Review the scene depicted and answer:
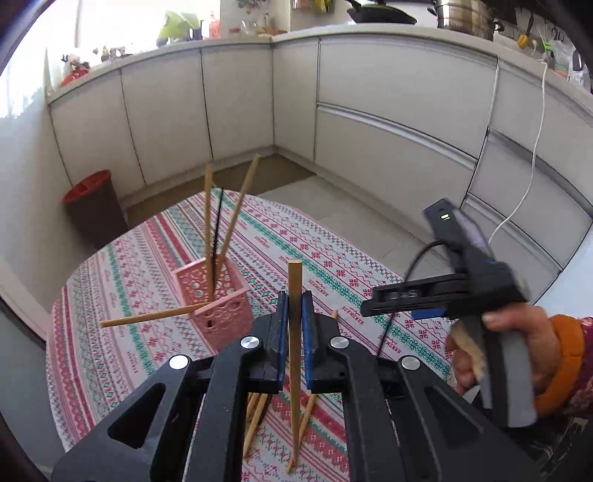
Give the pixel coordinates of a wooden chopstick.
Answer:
(295,297)

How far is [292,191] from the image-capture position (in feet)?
3.580

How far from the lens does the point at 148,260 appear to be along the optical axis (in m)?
0.389

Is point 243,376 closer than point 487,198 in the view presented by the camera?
Yes

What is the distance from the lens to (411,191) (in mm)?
744

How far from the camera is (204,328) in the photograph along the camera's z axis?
23.3 centimetres

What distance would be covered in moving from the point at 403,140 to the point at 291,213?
504 millimetres

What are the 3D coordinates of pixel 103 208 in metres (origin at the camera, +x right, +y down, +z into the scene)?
(-0.803, -0.141, 0.689)

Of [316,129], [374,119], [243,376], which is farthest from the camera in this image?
[316,129]

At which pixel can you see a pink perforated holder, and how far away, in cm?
[219, 308], 22.4 cm

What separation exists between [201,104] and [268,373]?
1238 millimetres

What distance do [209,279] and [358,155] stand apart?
82.1cm

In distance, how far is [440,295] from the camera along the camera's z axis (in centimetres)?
15.4

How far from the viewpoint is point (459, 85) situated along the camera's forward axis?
40.8 cm

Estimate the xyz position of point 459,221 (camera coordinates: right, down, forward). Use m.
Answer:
(0.147, -0.019, 0.168)

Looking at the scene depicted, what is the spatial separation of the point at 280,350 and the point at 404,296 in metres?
0.145

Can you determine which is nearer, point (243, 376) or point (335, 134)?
point (243, 376)

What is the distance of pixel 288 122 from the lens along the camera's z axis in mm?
1151

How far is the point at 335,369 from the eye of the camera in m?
0.066
